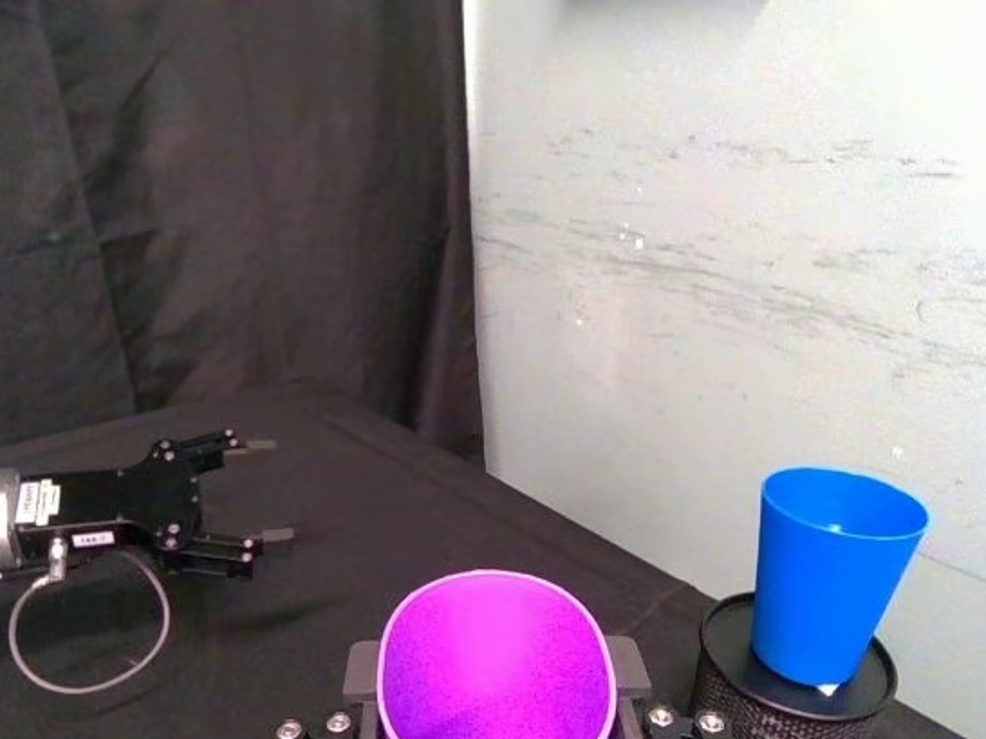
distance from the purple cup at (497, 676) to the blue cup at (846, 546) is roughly 17 centimetres
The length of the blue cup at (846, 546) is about 9 centimetres.
